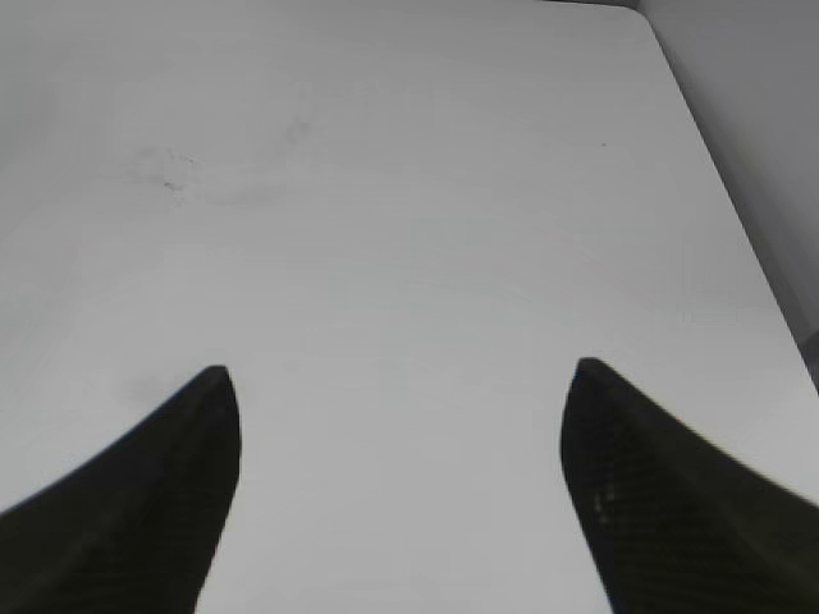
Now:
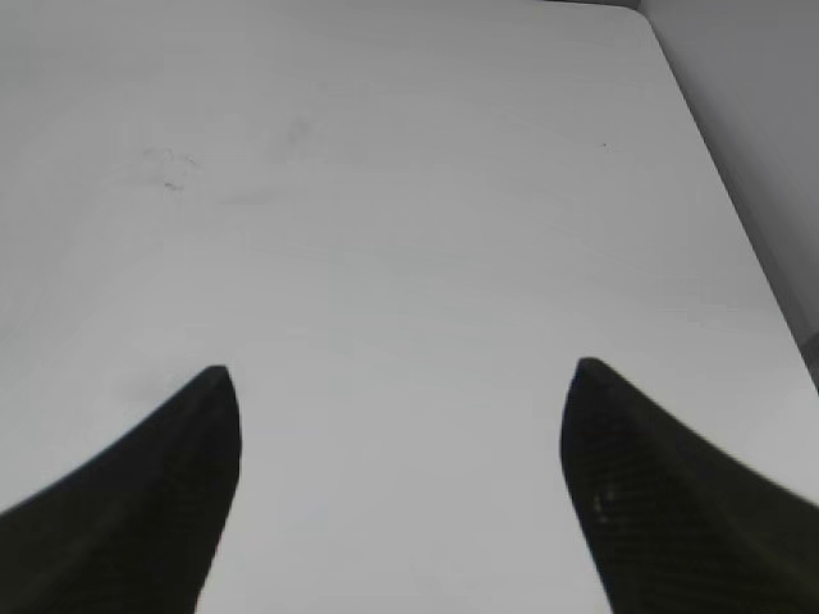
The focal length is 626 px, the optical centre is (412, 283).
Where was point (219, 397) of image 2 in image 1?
on the gripper
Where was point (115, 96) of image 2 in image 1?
[114, 96]
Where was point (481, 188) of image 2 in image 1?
[480, 188]
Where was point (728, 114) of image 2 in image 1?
[728, 114]
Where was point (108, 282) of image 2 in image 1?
[106, 282]
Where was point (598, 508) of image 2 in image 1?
on the gripper
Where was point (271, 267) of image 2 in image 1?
[270, 268]
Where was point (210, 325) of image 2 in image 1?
[209, 326]
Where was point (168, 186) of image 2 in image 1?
[166, 186]
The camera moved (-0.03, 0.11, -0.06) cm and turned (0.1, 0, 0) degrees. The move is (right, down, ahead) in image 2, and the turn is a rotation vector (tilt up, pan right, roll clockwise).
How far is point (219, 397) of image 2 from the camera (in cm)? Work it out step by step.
Same point in image 1: it moves with the camera, so can't triangulate
Estimated depth ≈ 10.7 cm
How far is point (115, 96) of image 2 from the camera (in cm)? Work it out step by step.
Same point in image 1: (114, 96)
Lens distortion: small
Corrected for the turn = (114, 96) rotated by (-0.1, 0, 0) degrees = (114, 97)
Shift in x = 114 - 115 = -1 px, too small to triangulate
Estimated depth ≈ 47.9 cm
